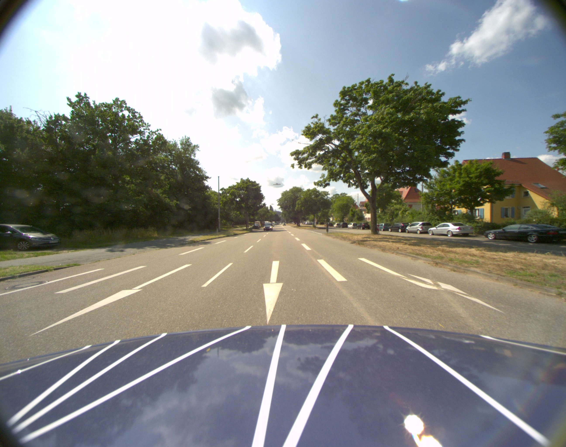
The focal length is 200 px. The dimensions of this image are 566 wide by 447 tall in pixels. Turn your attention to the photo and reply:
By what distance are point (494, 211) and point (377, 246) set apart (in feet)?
96.8

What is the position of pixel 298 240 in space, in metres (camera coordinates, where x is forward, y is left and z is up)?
(16.79, -1.19, -1.26)

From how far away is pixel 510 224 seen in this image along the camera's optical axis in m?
23.7

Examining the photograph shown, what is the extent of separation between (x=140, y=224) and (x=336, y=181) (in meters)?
26.5

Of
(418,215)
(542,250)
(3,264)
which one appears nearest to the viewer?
(3,264)

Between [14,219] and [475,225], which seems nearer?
[14,219]

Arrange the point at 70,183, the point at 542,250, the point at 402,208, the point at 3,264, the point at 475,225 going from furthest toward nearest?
the point at 402,208, the point at 475,225, the point at 70,183, the point at 542,250, the point at 3,264

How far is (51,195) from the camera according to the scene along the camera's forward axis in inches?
659

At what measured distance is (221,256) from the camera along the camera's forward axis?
10610 mm

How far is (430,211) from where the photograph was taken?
27.8 meters

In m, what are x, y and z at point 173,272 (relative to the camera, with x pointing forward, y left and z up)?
(7.32, 4.07, -1.73)

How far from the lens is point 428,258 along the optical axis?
7298 millimetres

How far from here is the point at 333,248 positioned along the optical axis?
11544mm

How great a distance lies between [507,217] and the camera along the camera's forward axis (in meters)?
27.6

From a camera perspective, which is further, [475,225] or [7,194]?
[475,225]

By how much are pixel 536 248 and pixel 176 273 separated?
18.3 meters

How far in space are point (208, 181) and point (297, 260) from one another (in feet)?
126

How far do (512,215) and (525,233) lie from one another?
19.5m

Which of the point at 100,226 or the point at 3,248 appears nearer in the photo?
the point at 3,248

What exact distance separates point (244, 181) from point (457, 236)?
37055 mm

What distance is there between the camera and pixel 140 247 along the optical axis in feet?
49.2

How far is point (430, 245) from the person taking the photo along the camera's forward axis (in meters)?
10.7

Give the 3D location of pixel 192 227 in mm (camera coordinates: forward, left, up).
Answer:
(36814, 16880, -288)
